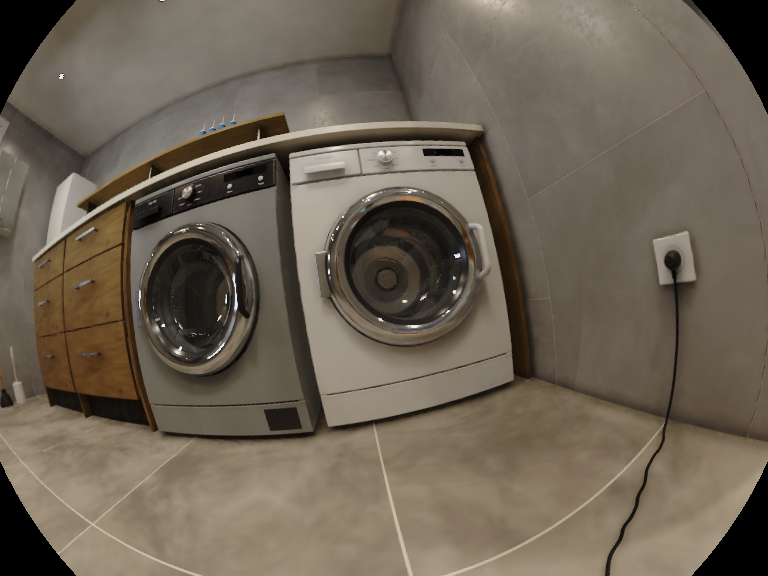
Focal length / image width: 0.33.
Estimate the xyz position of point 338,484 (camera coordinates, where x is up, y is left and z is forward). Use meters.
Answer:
(-0.387, 0.090, 0.390)

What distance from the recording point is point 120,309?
1.799 feet

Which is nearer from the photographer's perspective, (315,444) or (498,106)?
(315,444)

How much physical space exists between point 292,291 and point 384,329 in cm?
31.0

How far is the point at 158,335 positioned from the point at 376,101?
172.5cm

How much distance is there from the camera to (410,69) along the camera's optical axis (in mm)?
1190

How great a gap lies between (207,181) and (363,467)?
90.3 cm

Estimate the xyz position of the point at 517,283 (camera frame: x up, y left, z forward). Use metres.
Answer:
(0.015, -0.431, 0.744)

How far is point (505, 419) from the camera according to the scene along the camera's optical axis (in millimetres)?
525

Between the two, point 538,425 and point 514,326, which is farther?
point 514,326

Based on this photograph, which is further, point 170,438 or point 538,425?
point 170,438

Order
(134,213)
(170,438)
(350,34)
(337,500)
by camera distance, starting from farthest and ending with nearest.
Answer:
(350,34), (134,213), (170,438), (337,500)

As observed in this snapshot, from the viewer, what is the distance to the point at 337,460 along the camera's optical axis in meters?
0.483

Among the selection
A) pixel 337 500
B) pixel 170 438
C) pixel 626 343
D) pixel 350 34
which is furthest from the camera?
pixel 350 34

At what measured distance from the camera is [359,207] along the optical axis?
649mm

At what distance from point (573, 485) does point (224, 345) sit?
0.798 meters

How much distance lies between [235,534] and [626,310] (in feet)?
2.792

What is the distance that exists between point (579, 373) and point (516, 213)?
20.38 inches

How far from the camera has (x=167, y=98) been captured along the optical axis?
1.105 metres

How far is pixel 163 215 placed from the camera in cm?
59.1

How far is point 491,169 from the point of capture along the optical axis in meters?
0.782

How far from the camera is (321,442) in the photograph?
1.889 feet

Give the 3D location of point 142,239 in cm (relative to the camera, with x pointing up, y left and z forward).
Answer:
(16.6, 82.6, 57.7)
